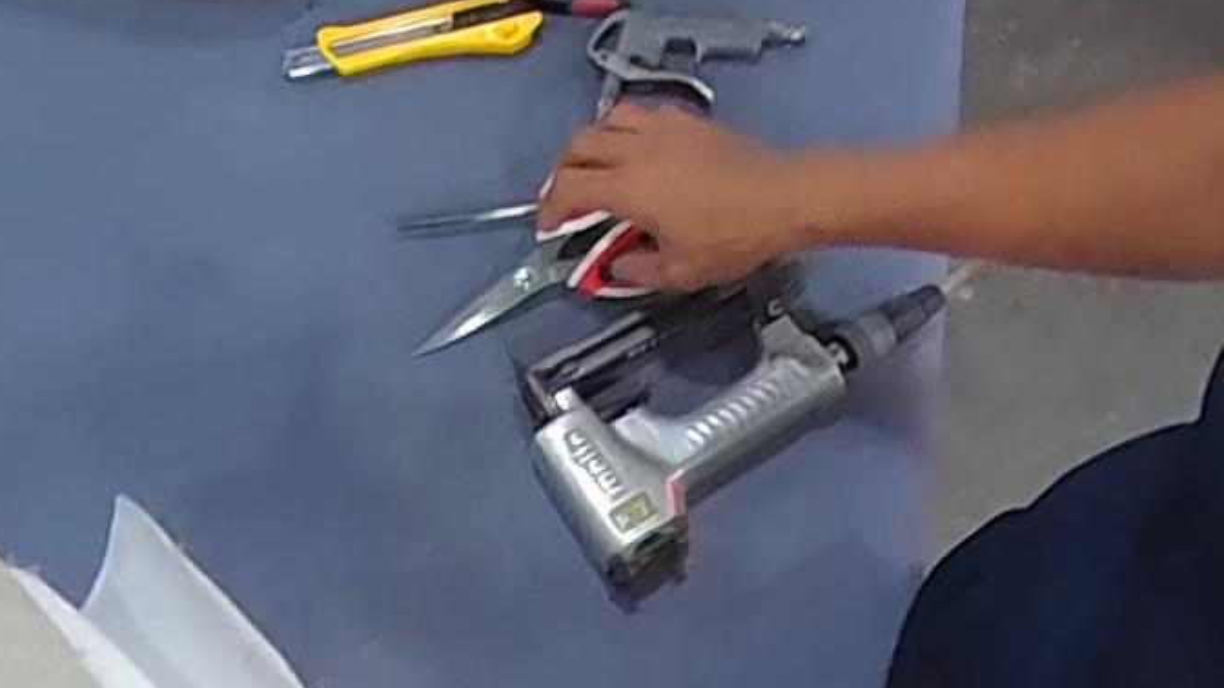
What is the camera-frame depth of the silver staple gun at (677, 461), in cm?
65.7
